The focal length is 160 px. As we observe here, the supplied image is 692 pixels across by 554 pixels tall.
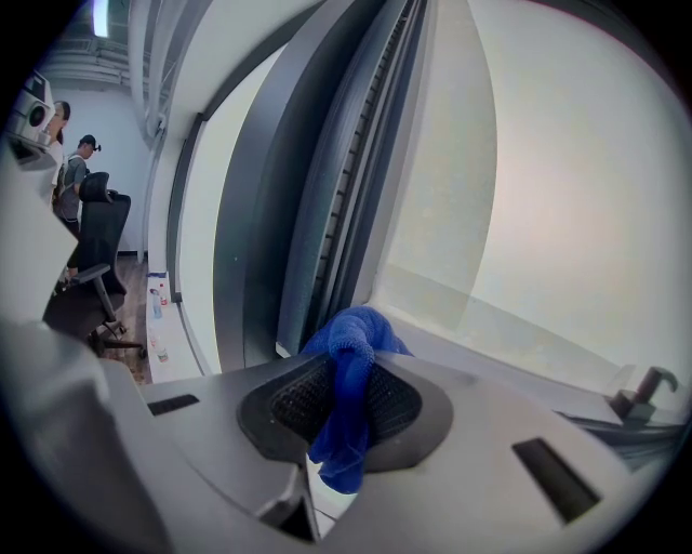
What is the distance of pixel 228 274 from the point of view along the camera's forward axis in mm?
112

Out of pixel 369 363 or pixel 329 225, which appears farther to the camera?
pixel 329 225

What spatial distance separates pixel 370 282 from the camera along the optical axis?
0.496 ft

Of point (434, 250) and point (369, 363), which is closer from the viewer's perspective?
point (369, 363)

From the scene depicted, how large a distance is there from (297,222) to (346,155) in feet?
0.173

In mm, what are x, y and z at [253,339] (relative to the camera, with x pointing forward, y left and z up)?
(114, 75, -53)

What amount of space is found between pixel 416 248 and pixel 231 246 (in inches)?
6.20

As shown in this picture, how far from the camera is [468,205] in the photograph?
0.120 m

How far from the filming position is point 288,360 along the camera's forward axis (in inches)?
3.22

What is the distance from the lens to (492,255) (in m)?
0.114

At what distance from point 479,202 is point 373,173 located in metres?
0.099

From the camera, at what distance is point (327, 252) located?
10.8cm

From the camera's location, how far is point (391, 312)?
0.162m

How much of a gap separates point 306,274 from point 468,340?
155mm

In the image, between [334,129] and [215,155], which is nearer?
[334,129]

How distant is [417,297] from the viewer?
150mm

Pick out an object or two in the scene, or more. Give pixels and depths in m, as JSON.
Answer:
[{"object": "blue cloth", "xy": [348, 369], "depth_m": 0.085}]

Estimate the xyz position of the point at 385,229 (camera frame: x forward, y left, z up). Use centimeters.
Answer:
(13.8, -3.3, 3.7)
